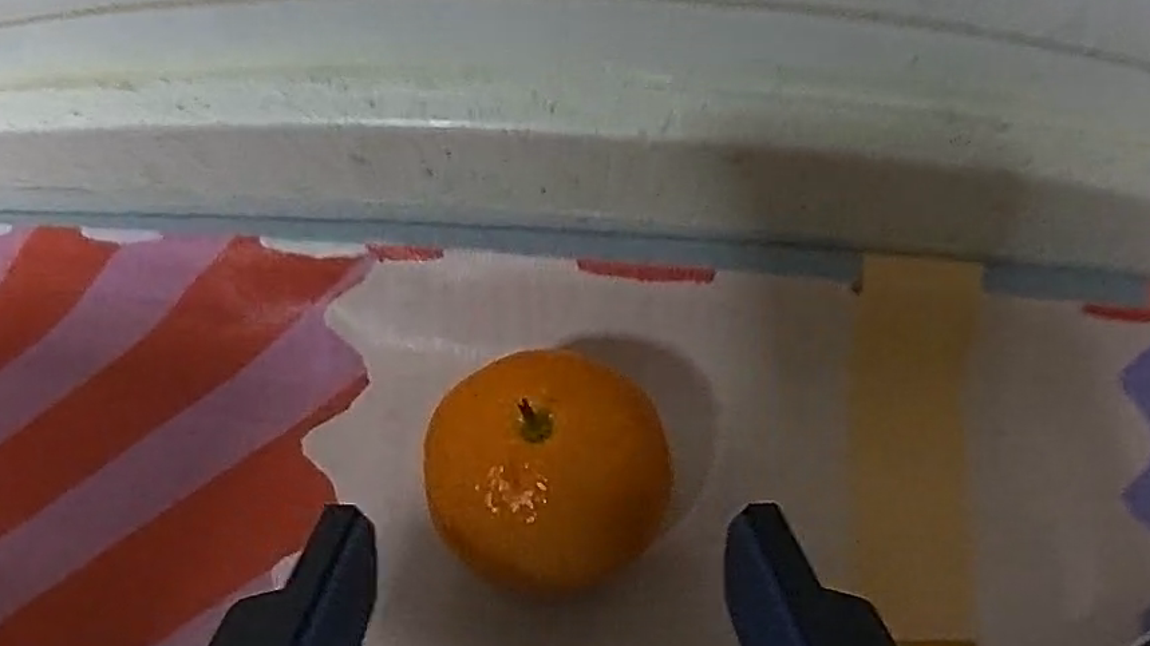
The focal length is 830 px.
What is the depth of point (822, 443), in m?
0.15
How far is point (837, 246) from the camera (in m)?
0.15
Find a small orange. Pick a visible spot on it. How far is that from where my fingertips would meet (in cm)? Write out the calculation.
Where the fingertips would meet: at (556, 527), depth: about 12.9 cm
Small orange: at (549, 463), depth: about 11.9 cm
Ahead = object depth - fingertip depth = 11.9 - 12.9 = -1.0 cm
Right of the fingertips: about -0.1 cm
Down from the fingertips: about -1.3 cm
Distance = sqrt(ahead^2 + right^2 + down^2) = sqrt((-1.0)^2 + (-0.1)^2 + (-1.3)^2) = 1.6 cm
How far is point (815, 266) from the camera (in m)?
0.15
